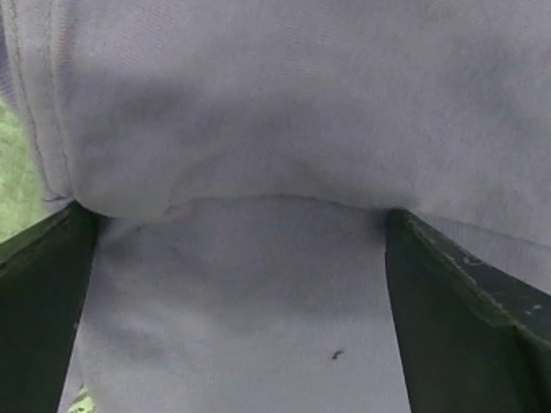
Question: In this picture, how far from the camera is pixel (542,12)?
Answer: I'd estimate 12.6 centimetres.

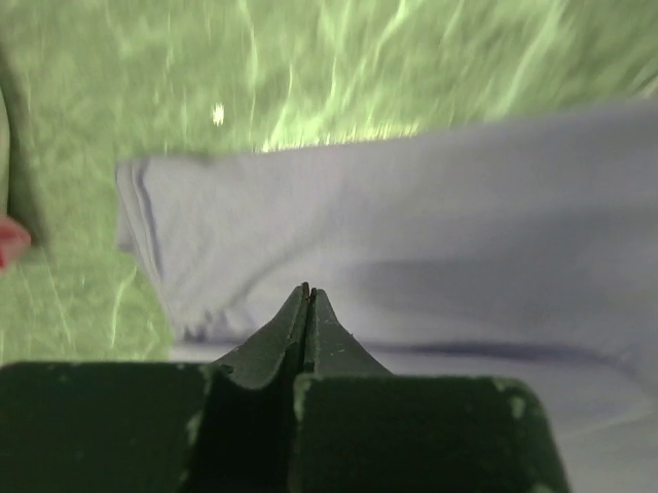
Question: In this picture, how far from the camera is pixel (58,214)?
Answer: I'd estimate 23.8 centimetres.

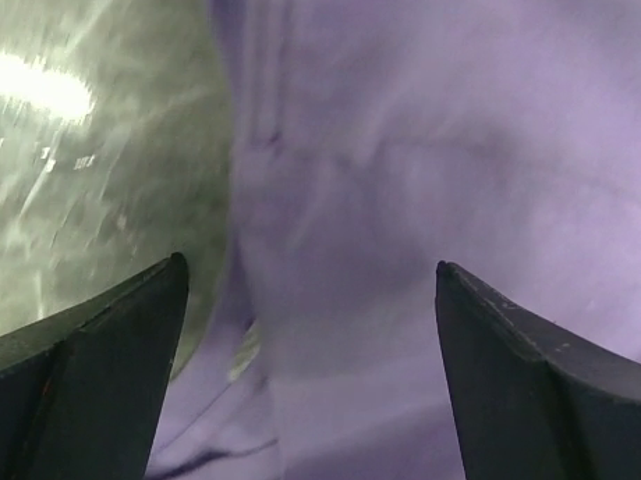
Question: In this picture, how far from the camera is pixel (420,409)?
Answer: I'd estimate 18.9 centimetres.

